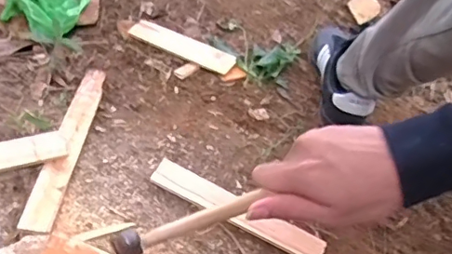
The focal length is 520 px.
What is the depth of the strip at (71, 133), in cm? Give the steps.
Edges: (101, 70), (31, 234)
Actual size ≈ 24.3 cm
Size in the image = √((101 − 31)² + (234 − 70)²) = 178 px
Distance from the camera = focal length × actual size ÷ size in the image = 520 × 24.3 ÷ 178 = 71.0 cm
